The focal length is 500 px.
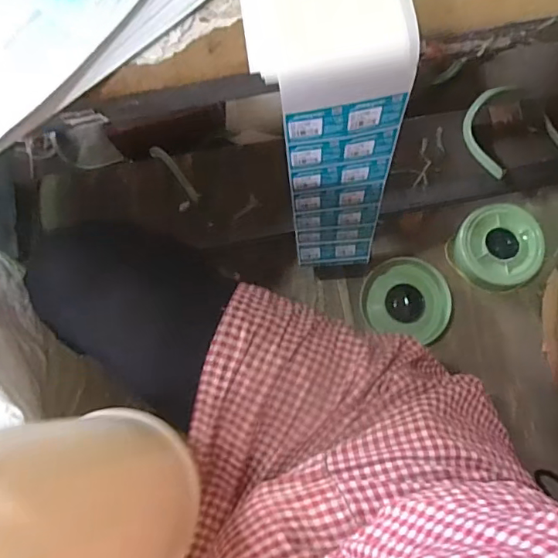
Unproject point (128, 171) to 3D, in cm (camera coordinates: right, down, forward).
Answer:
(-28.9, -21.3, 100.1)

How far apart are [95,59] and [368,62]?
0.212 meters

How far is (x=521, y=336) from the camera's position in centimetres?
89.5

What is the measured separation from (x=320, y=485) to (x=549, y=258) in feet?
2.288

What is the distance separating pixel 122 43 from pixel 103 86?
0.037 metres

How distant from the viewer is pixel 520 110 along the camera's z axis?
943 millimetres

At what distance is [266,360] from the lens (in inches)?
18.44

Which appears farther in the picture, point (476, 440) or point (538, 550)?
point (476, 440)

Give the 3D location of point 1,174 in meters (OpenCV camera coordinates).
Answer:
(-0.491, -0.191, 0.934)

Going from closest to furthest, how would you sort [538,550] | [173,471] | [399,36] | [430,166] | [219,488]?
[538,550] < [399,36] < [173,471] < [219,488] < [430,166]

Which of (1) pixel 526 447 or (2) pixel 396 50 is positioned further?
(1) pixel 526 447

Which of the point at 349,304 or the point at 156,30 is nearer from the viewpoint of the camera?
the point at 156,30

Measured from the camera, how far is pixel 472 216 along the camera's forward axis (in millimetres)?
885

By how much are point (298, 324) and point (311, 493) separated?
15.2cm

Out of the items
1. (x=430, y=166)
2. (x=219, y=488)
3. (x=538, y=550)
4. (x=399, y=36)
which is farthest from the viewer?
(x=430, y=166)

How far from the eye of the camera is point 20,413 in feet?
1.537

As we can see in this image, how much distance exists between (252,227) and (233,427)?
550 millimetres

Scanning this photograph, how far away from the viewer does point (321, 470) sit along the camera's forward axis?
1.432 feet

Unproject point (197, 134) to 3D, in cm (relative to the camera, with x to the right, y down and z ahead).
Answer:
(-17.4, -32.0, 110.5)

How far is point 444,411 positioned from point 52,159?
3.190ft

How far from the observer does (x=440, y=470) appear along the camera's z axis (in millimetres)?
419

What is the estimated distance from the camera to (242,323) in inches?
18.63

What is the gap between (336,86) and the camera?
1.312 feet
